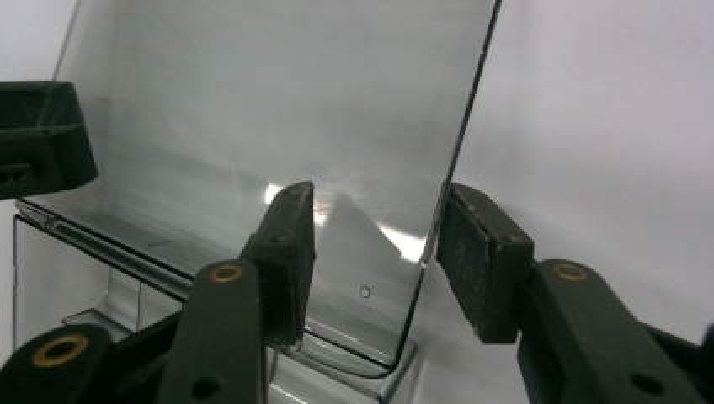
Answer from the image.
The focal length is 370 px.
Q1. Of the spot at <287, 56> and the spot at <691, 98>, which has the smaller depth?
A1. The closer one is the spot at <691, 98>.

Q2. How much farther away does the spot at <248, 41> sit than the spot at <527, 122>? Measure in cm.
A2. By about 4.3 centimeters.

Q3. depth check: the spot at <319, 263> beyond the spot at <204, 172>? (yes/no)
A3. No.

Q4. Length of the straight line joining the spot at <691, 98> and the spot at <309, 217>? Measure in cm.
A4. It comes to 10.5 centimeters.

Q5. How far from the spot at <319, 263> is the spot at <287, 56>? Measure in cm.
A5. Looks like 8.5 centimeters.

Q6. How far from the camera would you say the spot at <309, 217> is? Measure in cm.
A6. Maybe 9.2 centimeters.

